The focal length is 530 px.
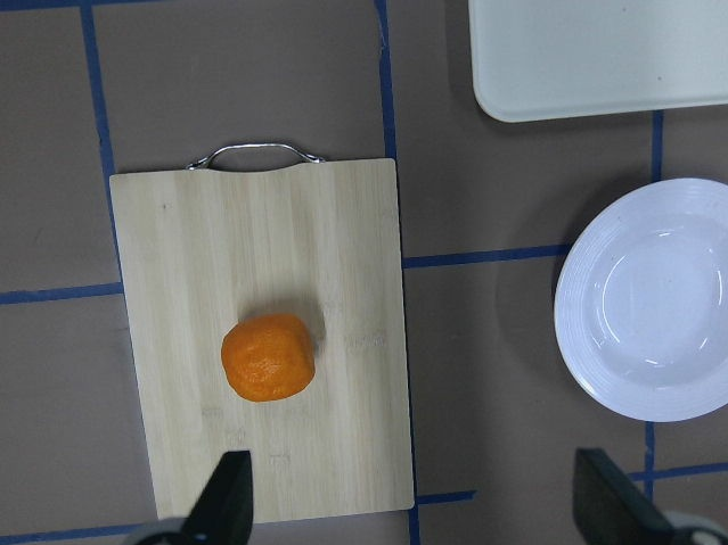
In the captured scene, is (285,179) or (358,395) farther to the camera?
(358,395)

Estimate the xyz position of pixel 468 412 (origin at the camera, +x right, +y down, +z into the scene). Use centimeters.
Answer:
(10.1, 13.5, 50.7)

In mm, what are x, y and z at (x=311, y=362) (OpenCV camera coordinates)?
(-43, 74, 435)

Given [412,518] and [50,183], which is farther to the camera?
[412,518]

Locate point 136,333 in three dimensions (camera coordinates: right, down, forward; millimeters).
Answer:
(-203, 55, 471)

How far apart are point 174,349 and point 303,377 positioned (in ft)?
0.43

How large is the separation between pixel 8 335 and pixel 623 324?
0.56 meters

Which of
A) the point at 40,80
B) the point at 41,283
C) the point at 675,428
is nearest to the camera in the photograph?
the point at 40,80

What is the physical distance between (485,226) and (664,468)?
1.021 ft

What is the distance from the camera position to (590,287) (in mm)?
466

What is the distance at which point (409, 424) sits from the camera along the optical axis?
49.8 centimetres

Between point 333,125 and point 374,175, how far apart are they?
55mm

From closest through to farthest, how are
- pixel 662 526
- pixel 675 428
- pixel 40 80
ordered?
1. pixel 662 526
2. pixel 40 80
3. pixel 675 428

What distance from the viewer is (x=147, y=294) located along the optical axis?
18.33 inches

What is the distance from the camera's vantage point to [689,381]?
490mm

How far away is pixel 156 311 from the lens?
468 mm

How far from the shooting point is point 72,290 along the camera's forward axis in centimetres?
46.9

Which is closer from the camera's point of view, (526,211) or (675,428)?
(526,211)

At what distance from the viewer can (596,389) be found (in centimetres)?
47.4

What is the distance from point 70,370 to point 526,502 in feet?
1.49

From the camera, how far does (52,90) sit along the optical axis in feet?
1.44

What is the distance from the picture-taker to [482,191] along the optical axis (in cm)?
47.1

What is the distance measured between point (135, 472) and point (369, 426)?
0.23 metres
